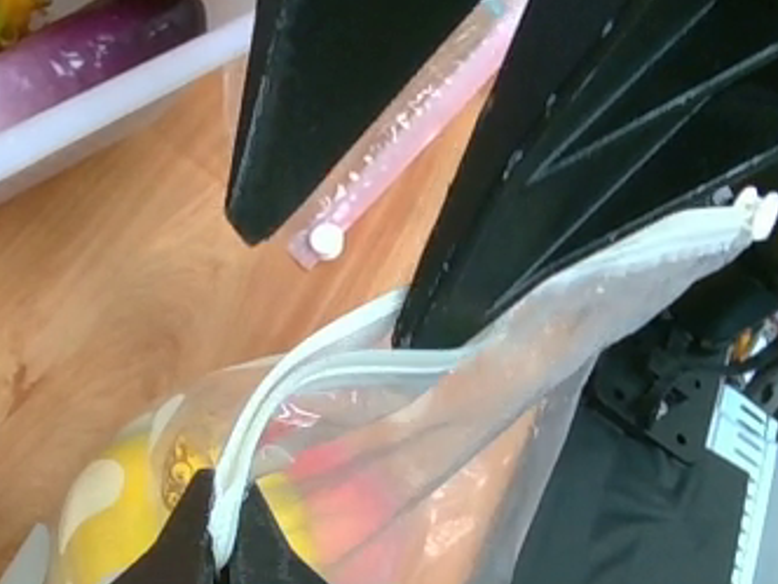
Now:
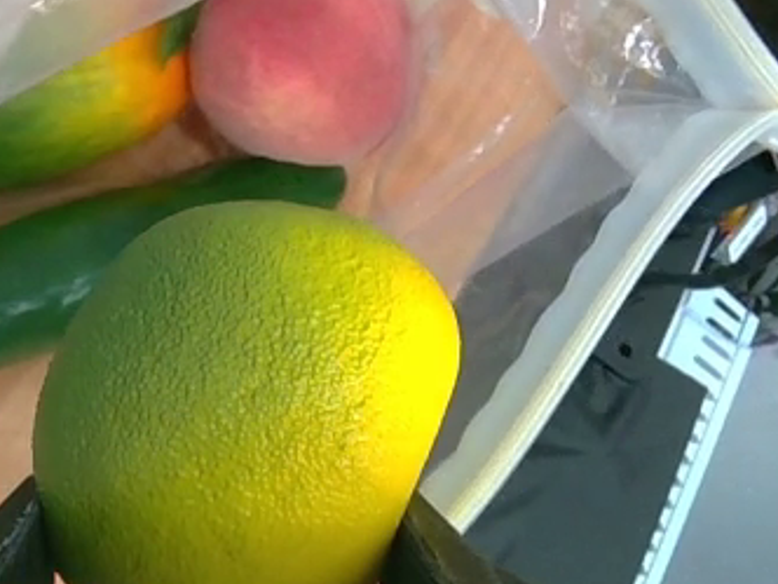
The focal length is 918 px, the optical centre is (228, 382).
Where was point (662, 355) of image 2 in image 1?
[709, 446]
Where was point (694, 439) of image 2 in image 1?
[747, 514]
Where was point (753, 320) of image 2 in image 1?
[773, 423]
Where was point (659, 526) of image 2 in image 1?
out of view
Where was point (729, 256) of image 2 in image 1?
[746, 372]
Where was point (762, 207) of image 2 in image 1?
[764, 336]
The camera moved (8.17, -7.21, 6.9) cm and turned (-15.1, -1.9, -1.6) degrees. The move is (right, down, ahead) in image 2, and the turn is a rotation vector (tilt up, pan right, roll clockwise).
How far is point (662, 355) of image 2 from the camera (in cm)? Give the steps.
Match in image 1: (709, 446)
Lens distortion: small
Without the rotation = (709, 446) rotated by (15.1, 1.9, 1.6) degrees = (758, 215)
Disparity in y = 215 - 355 = -140 px
Pixels from centre = 215 - 382 = -167 px
Depth = (focal length * move down - pixels from centre * move ahead) / disparity = (918 * (-7.21) - (-167) * 6.9) / (-140) = (-6618.78 - (-1152.3)) / (-140) = -5466.48 / (-140) = 39.0 cm
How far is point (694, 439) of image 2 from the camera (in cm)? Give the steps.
Match in image 1: (747, 514)
Lens distortion: small
Without the rotation = (747, 514) rotated by (15.1, 1.9, 1.6) degrees = (785, 286)
Disparity in y = 286 - 439 = -153 px
Pixels from centre = 286 - 382 = -96 px
Depth = (focal length * move down - pixels from centre * move ahead) / disparity = (918 * (-7.21) - (-96) * 6.9) / (-153) = (-6618.78 - (-662.4)) / (-153) = -5956.38 / (-153) = 38.9 cm
